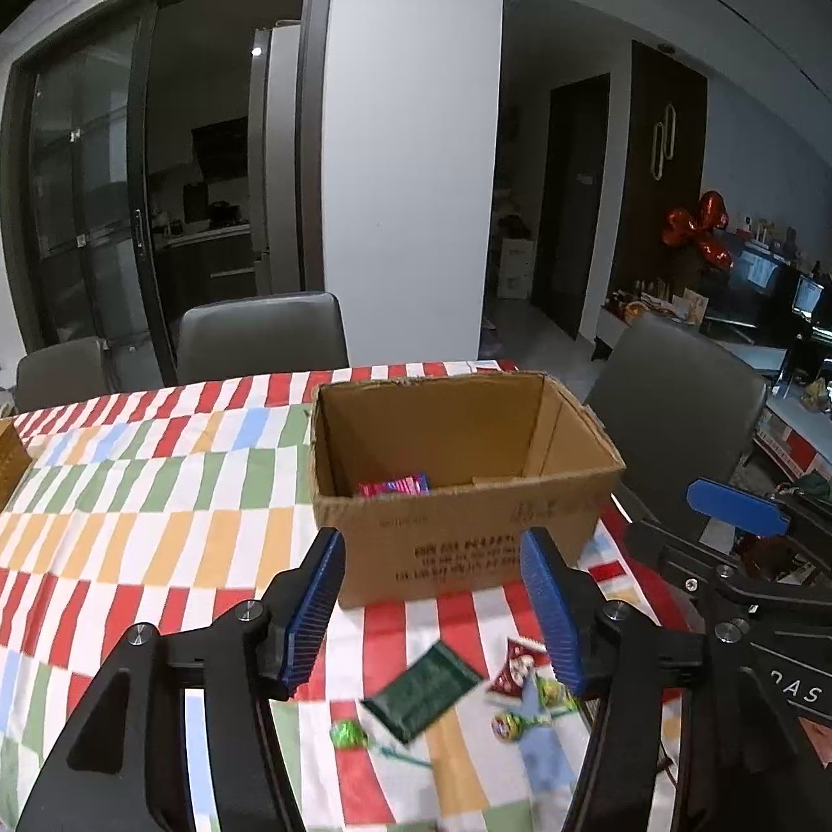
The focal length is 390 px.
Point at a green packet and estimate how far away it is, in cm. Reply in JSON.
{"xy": [438, 680], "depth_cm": 26.6}
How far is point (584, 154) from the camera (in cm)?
217.4
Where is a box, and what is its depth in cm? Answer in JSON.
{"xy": [509, 454], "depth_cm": 43.2}
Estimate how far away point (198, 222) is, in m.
2.683
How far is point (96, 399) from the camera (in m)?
0.582
